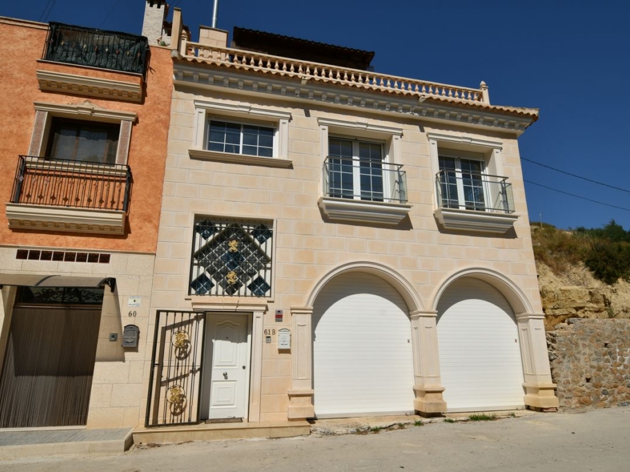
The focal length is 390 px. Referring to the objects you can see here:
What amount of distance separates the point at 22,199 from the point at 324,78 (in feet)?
23.6

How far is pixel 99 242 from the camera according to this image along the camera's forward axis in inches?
311

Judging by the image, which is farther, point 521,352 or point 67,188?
point 521,352

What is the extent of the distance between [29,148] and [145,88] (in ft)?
9.10

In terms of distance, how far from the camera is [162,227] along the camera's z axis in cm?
821

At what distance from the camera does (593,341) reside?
32.5 ft

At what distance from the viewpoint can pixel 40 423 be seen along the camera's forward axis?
23.3ft

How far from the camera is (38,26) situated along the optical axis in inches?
347

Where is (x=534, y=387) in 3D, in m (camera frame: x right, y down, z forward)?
(5.15, 3.55, 9.33)

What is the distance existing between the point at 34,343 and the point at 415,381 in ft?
26.0

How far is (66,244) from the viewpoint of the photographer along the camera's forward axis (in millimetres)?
7739

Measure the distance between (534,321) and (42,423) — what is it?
10806mm

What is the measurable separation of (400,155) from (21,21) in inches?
371

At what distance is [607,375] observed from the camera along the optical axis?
9841 millimetres

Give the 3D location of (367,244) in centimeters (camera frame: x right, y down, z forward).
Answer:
(123, 21, 929)

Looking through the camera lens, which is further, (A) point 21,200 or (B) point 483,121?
(B) point 483,121

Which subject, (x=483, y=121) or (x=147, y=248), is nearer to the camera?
(x=147, y=248)

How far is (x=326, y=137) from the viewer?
976cm

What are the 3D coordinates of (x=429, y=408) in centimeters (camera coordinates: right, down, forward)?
(244, 368, 846)

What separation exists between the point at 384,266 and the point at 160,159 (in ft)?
18.4

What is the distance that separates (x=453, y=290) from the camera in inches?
388
